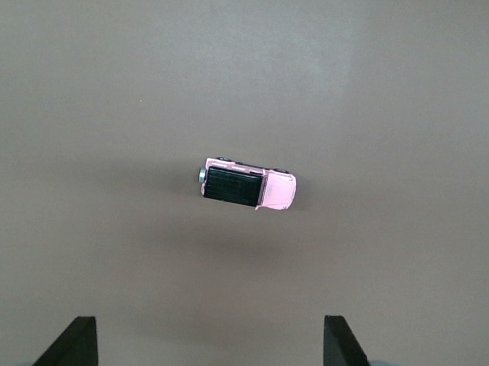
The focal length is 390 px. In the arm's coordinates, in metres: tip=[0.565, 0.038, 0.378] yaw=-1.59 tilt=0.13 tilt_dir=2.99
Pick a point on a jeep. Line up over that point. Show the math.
Jeep: at (247, 186)
Spot straight below the gripper: (231, 169)
Offset right in the image ≈ 0.019 m
Offset up in the image ≈ -0.022 m
Image right, in the arm's axes = (cos(yaw), sin(yaw)) = (cos(-1.59), sin(-1.59)) = (-0.019, -1.000)
Image up, in the arm's axes = (-sin(yaw), cos(yaw)) = (1.000, -0.019)
Move = offset right × image right + offset up × image up = 0.019 × (-0.019, -1.000) + (-0.022) × (1.000, -0.019) = (-0.022, -0.019) m
New position = tip + move = (0.565, 0.038) + (-0.022, -0.019) = (0.543, 0.019) m
Length of the move = √((-0.022)² + (-0.019)²) = 0.029 m
Lined up to begin with (within 0.02 m)? 0.029 ≥ 0.02, so no
